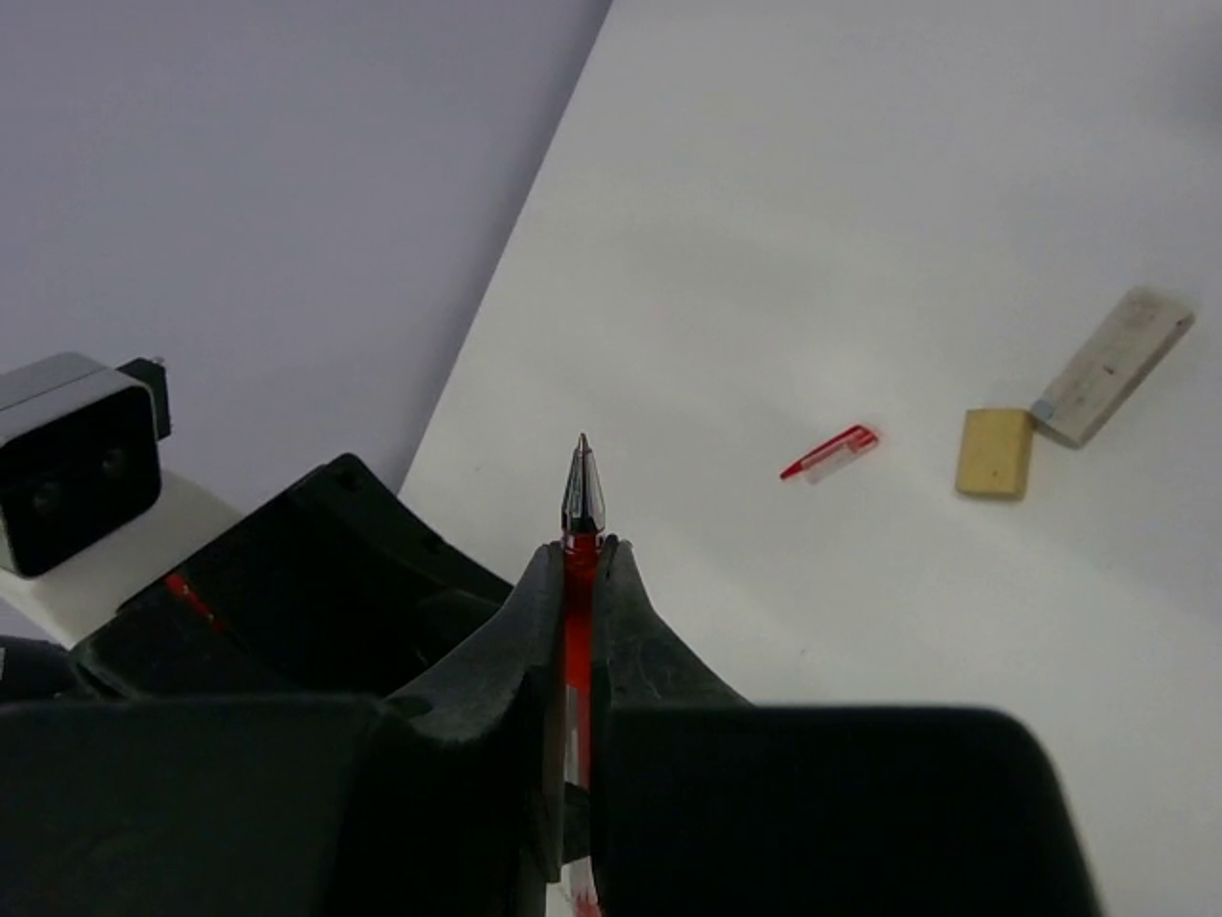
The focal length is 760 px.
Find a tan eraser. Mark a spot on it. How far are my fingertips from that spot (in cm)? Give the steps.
Where the fingertips would meet: at (587, 562), depth ~ 14.9 cm
Tan eraser: at (995, 453), depth ~ 27.3 cm
Ahead = object depth - fingertip depth = 27.3 - 14.9 = 12.4 cm
Right of the fingertips ~ 14.4 cm
Down from the fingertips ~ -2.3 cm
Distance = sqrt(ahead**2 + right**2 + down**2) = sqrt(12.4**2 + 14.4**2 + (-2.3)**2) = 19.1 cm
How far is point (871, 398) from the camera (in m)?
0.332
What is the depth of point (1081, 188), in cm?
28.5
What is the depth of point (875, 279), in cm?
34.5
